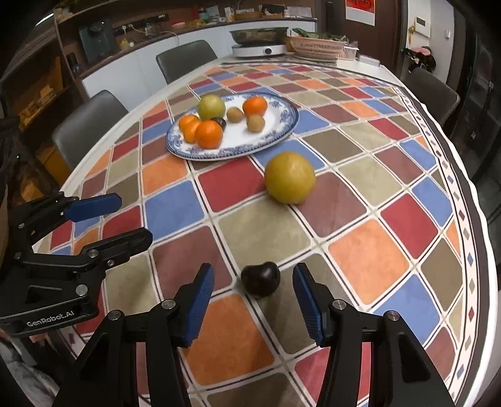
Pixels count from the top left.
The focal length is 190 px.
Of the green apple and the small dark fruit located at 261,279, the one sitting further away is the green apple.
Width-wise, the yellow-green fruit located at 290,177 comes in at 4.8cm.
Side to side, the width of the small dark fruit located at 261,279 is about 2.9cm.
Of the two, the yellow-green fruit located at 290,177 and the induction cooker, the one nearest the camera is the yellow-green fruit.
The blue-and-white oval plate lies at roughly 23.6cm from the camera.
